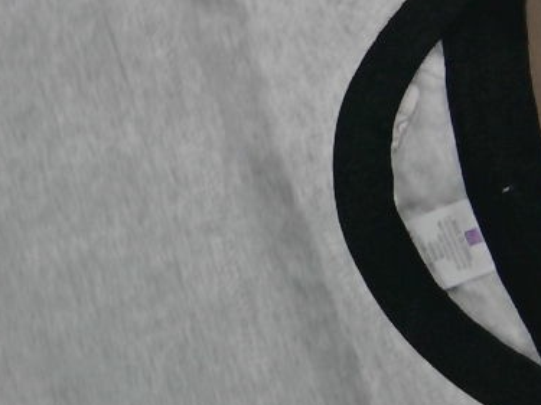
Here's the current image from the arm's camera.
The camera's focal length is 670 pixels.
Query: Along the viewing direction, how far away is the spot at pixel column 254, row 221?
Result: approximately 0.239 m
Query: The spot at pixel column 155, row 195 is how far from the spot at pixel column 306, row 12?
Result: approximately 0.087 m
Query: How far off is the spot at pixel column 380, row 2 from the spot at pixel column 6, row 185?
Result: approximately 0.155 m
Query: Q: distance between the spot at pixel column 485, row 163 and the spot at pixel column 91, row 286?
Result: approximately 0.146 m
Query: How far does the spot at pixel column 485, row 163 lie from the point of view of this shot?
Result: approximately 0.233 m
